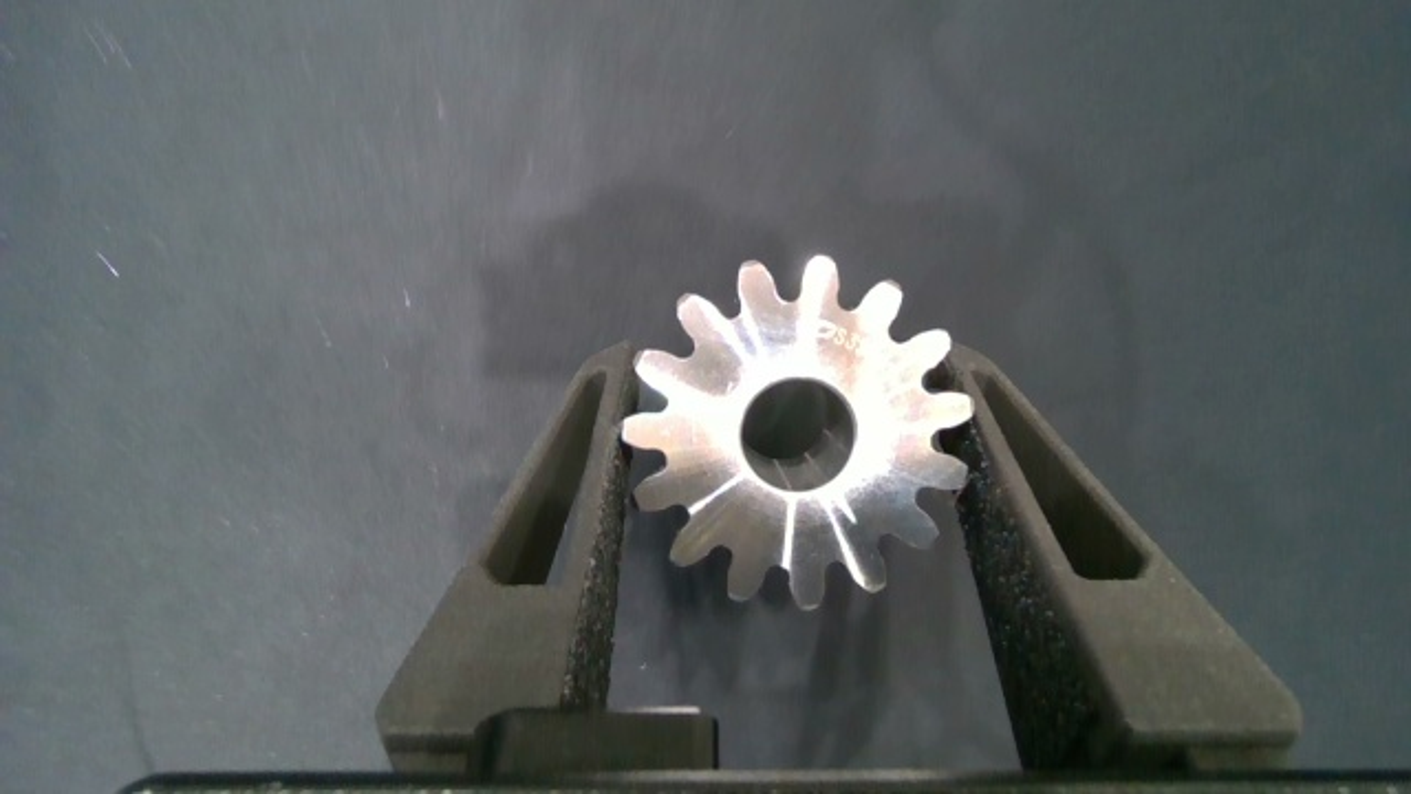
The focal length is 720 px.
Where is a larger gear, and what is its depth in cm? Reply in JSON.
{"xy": [834, 462], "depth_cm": 10.3}
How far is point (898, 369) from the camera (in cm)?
9.9
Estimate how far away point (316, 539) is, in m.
0.148
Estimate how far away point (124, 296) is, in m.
0.137
